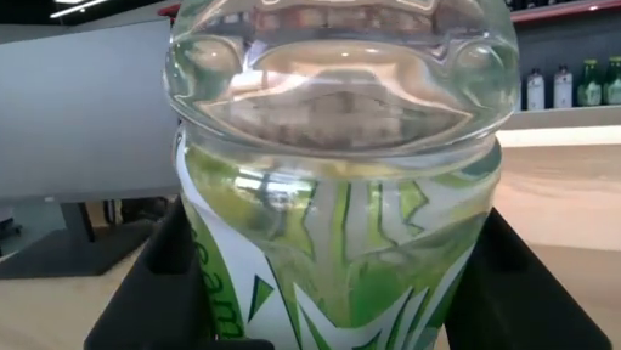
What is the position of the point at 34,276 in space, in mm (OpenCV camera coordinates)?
(-433, 159, 611)

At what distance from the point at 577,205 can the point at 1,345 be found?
700mm

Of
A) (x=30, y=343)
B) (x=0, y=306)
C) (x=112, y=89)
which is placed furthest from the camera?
(x=112, y=89)

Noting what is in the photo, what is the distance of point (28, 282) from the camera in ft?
1.966

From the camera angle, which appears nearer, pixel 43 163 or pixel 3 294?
pixel 3 294

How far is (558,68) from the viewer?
69.95 inches

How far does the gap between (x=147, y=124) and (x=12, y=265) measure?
334mm

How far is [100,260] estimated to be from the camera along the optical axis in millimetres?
630

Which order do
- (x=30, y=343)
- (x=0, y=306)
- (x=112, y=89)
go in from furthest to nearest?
(x=112, y=89) → (x=0, y=306) → (x=30, y=343)

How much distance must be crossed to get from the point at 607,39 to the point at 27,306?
2.134 metres

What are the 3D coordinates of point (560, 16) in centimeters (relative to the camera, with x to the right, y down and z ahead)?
(106.0, -67.4, 171.2)

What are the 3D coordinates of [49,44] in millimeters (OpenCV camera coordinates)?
(-428, -215, 633)

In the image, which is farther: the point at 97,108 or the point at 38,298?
the point at 97,108

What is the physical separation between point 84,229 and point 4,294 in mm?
158

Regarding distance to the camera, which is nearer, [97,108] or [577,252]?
[577,252]

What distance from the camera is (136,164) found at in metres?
0.622

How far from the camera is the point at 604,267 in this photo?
480 millimetres

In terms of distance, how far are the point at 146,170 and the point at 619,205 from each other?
25.00 inches

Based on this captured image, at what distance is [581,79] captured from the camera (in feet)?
5.704

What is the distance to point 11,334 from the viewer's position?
1.531 ft

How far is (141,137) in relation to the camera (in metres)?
0.621

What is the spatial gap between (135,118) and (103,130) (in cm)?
6.1

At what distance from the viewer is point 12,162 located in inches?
26.13
